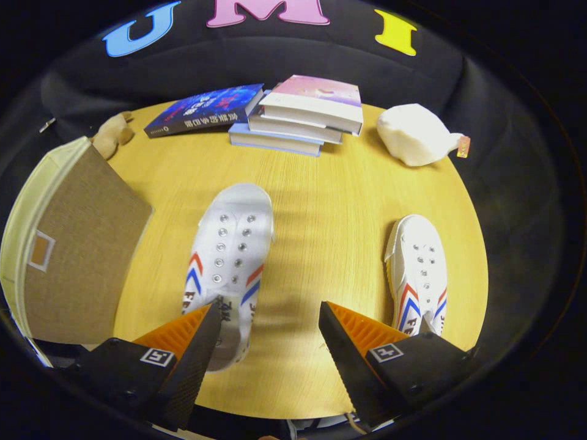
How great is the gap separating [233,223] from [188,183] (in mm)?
171

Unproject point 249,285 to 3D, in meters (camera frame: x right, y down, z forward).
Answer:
(-0.036, 0.063, 0.156)

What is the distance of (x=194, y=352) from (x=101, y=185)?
0.22m

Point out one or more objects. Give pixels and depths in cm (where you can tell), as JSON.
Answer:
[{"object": "round wooden table", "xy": [326, 202], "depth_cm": 28.6}, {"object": "cream soft toy", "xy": [415, 140], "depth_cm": 28.2}, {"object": "small tan soft toy", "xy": [114, 134], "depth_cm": 32.6}, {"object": "single dark-covered book", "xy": [204, 110], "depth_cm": 31.4}, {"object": "storage box", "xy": [76, 250]}]

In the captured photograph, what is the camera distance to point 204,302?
144mm

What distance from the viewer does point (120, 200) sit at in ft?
0.60

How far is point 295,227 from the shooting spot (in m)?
0.26

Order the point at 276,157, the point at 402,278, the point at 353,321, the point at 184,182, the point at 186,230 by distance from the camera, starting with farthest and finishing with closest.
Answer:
the point at 276,157 > the point at 184,182 > the point at 186,230 > the point at 402,278 > the point at 353,321

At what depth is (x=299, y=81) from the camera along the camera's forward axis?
1.137 ft

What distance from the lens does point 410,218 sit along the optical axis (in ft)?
0.77

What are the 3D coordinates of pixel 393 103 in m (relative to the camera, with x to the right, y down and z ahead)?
(0.393, -0.502, 0.562)

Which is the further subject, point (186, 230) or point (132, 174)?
point (132, 174)

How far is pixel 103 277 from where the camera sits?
15.8 centimetres

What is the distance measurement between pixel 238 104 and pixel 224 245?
30.8 cm

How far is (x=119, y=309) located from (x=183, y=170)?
11.23 inches

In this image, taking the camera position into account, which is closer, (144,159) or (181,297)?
(181,297)

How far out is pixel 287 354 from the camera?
0.579 feet

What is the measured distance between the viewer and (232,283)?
155 millimetres
